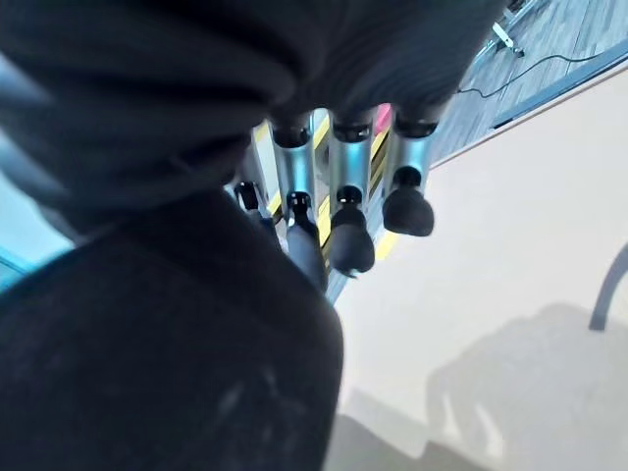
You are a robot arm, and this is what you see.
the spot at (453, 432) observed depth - 16 cm
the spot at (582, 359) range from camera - 13 cm
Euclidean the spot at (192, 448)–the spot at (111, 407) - 2 cm
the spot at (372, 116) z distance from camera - 9 cm
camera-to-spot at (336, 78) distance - 7 cm
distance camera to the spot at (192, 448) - 7 cm
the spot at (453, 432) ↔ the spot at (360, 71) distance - 18 cm
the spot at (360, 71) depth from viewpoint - 7 cm
